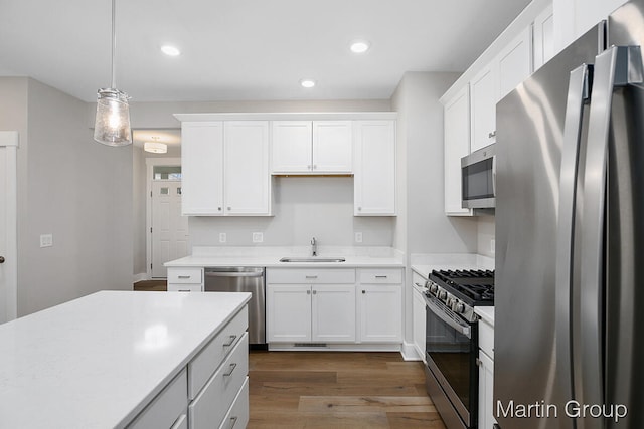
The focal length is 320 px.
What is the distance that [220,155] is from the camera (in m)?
3.49

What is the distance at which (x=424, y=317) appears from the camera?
2.69 meters

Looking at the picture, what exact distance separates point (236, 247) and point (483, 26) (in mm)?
3191

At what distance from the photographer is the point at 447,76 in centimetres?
309

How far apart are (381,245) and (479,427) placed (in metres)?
2.27

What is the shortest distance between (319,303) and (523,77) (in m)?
2.46

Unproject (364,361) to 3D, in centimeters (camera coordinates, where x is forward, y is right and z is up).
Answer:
(304, 41, -139)

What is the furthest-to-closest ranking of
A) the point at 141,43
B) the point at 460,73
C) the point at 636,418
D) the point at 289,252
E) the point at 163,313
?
the point at 289,252
the point at 460,73
the point at 141,43
the point at 163,313
the point at 636,418

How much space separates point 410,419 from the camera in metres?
2.16

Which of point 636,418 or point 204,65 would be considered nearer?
point 636,418

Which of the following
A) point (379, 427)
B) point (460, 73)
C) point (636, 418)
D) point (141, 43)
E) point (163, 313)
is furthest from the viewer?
point (460, 73)

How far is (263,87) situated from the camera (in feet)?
11.3

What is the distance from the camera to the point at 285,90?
3.53 meters

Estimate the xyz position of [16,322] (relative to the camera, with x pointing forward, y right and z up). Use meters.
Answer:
(1.40, -1.33, -0.47)

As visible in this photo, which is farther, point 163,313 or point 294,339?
point 294,339

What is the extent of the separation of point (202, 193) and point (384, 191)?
6.50 feet

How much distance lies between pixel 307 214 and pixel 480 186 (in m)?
2.07

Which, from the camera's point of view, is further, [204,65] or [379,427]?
[204,65]

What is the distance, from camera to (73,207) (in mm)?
3781

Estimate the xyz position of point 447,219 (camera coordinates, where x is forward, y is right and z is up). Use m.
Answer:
(3.08, 1.20, -0.05)

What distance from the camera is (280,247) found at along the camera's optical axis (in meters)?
3.81

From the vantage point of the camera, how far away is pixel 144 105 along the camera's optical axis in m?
3.86

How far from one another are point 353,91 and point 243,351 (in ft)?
9.40
